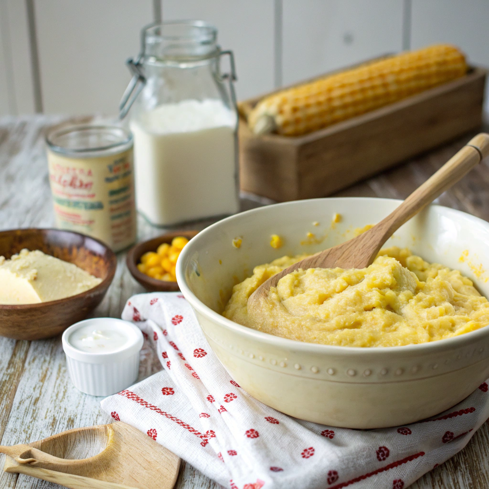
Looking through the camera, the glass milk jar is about 76.2 cm away.
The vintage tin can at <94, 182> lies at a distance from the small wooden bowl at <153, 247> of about 7.1 cm.
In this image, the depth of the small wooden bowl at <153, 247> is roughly 70.9 cm.
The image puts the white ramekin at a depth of 57.3 cm.
